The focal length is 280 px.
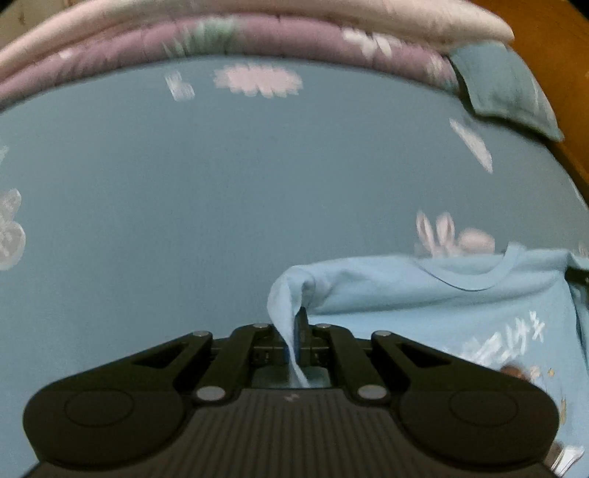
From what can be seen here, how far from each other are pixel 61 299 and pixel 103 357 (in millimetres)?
67

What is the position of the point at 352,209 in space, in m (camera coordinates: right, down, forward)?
(0.058, -0.036, 0.252)

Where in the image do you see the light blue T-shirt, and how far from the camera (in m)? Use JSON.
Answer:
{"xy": [441, 294], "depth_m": 0.180}

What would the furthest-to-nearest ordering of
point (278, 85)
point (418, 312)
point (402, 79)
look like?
1. point (402, 79)
2. point (278, 85)
3. point (418, 312)

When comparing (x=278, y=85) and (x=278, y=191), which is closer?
(x=278, y=191)

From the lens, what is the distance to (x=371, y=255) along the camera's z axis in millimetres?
226

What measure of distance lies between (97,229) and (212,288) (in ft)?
0.417

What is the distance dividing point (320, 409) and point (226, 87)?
43.5 cm

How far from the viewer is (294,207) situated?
0.244 meters

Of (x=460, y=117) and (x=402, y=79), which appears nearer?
(x=460, y=117)

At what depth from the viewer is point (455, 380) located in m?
0.058

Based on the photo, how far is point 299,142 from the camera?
0.300 m

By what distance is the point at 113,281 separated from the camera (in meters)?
0.181

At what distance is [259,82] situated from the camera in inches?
15.19

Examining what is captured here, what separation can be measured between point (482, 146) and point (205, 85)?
0.504 m

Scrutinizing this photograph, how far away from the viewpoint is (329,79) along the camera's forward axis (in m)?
0.429

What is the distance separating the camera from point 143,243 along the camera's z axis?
0.203 m

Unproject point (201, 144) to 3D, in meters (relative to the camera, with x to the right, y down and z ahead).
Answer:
(-0.099, -0.116, 0.278)
